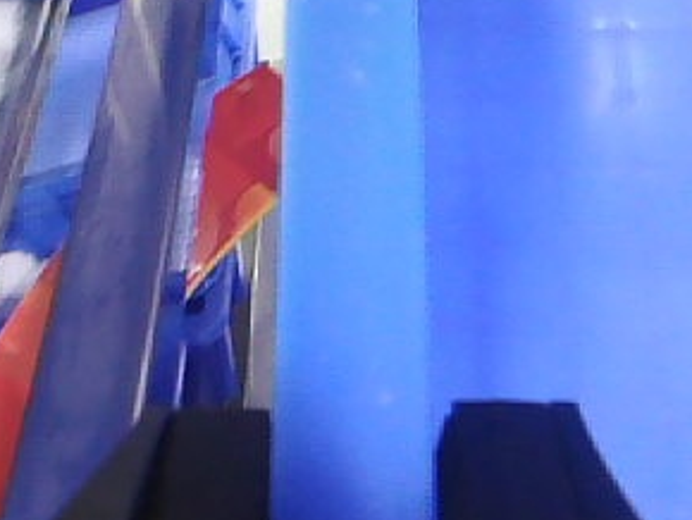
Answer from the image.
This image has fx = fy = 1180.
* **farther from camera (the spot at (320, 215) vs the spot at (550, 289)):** the spot at (550, 289)
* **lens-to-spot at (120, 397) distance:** 14 inches
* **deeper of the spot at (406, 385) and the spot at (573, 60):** the spot at (573, 60)
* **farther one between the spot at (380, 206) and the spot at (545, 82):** the spot at (545, 82)
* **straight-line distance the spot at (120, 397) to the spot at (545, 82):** 6 inches
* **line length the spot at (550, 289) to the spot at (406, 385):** 7 inches
